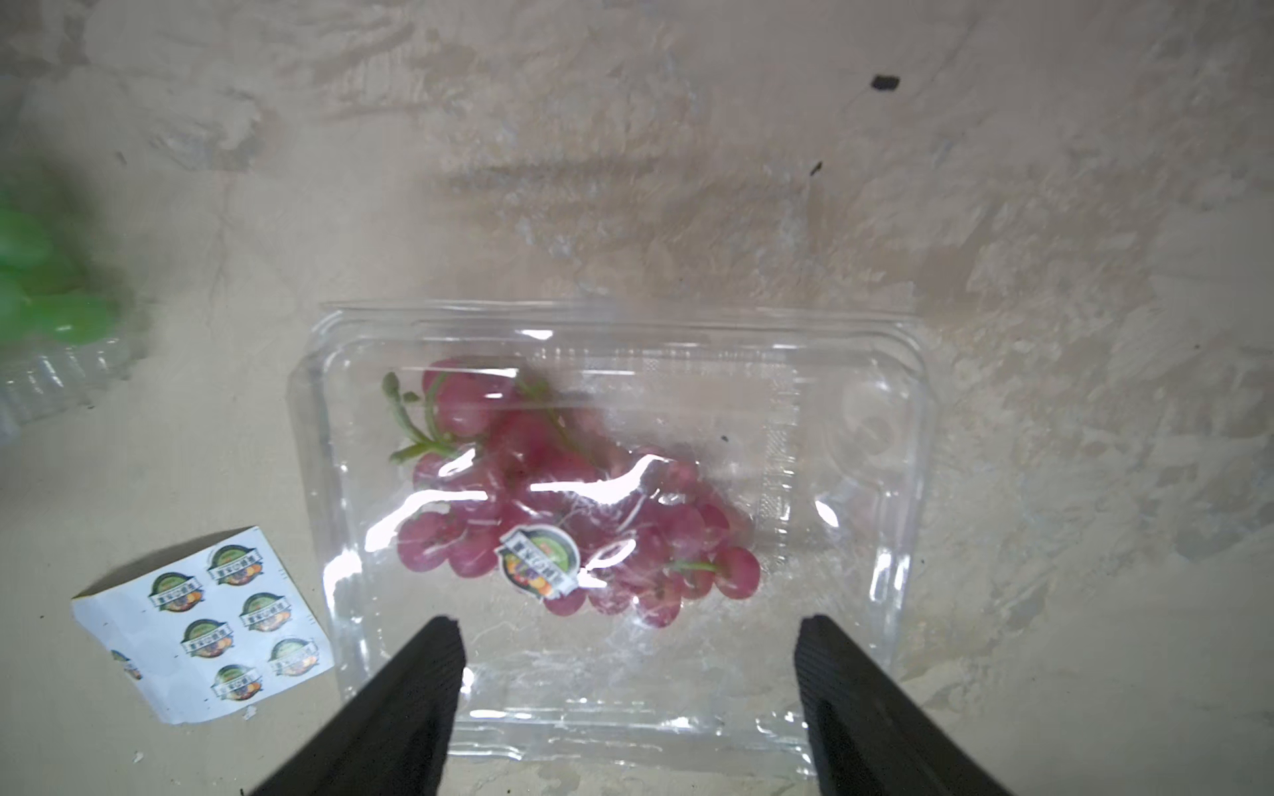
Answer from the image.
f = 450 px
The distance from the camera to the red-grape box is 7.4 inches.
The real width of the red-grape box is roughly 10.7 inches.
